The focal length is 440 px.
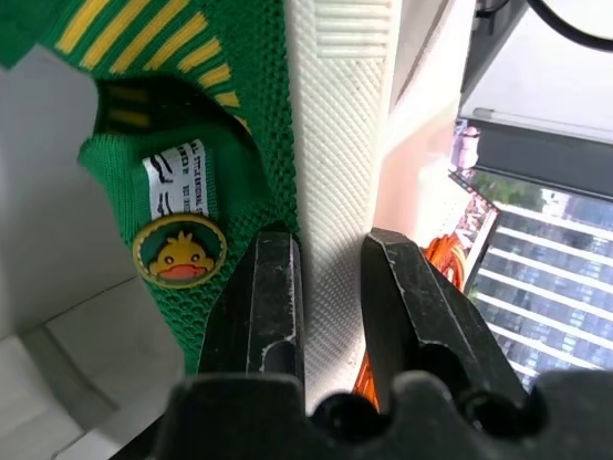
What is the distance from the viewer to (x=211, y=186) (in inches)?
4.52

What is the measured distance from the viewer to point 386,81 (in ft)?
0.262

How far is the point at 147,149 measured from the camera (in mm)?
113

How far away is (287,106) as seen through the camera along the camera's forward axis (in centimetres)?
7.8

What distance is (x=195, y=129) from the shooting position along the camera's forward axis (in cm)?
11.7

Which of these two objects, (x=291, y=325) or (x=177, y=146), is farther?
(x=177, y=146)

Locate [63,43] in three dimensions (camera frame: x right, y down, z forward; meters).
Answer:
(-0.054, -0.042, 0.094)

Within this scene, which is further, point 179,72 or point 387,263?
point 179,72

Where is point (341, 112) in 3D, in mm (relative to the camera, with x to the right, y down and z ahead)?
(6, -21, 78)

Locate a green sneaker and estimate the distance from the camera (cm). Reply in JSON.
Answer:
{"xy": [221, 132], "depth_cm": 11.7}

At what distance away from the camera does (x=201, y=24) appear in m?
0.095

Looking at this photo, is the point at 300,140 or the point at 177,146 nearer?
the point at 300,140

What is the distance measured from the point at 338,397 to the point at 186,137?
0.082 meters

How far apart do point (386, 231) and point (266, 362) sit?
0.145 feet

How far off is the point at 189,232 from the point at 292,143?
0.152ft

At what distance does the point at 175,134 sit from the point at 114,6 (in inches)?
1.35

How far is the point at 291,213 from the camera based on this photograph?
0.282 feet

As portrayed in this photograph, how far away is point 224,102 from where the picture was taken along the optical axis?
0.111 metres
